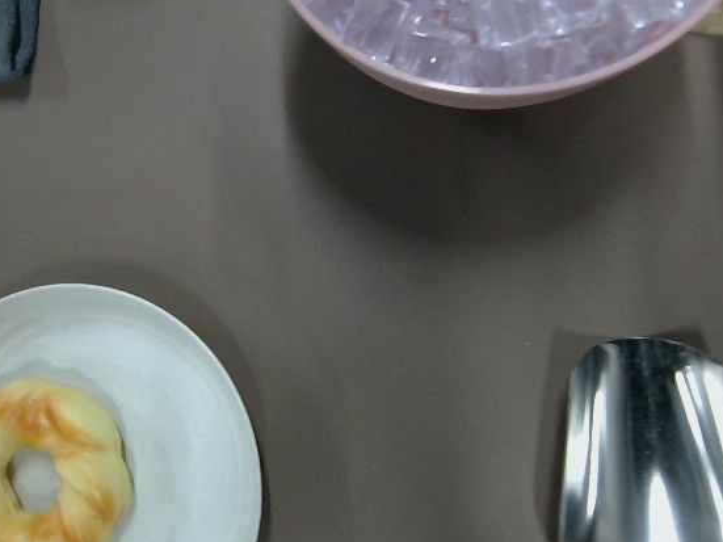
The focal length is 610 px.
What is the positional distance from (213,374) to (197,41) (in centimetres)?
18.3

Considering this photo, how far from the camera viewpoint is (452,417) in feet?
1.008

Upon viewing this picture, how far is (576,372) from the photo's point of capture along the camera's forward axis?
282mm

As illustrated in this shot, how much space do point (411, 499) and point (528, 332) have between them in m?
0.102

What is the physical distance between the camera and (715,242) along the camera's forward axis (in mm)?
299

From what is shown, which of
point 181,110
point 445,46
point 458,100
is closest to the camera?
point 458,100

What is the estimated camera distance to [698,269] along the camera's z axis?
11.77 inches

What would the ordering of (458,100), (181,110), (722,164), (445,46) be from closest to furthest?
1. (458,100)
2. (445,46)
3. (722,164)
4. (181,110)

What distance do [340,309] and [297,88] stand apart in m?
0.121

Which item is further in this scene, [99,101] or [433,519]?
[99,101]

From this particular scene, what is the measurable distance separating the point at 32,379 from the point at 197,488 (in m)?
0.102

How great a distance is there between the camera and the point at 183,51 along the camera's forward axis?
0.333 meters

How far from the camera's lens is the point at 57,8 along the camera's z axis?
343mm

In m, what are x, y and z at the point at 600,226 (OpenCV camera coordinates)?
(0.119, -0.022, 0.305)

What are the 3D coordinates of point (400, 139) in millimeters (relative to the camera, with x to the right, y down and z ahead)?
(21, -69, 317)

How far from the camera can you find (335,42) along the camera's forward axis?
222 mm

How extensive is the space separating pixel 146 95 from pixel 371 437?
223 millimetres

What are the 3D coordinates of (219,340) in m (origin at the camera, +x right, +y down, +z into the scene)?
(-0.076, 0.037, 0.324)

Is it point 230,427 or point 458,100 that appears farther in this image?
point 230,427

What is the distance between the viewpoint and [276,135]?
0.325 m

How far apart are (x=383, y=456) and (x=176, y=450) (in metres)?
0.108

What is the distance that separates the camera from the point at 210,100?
0.330 metres
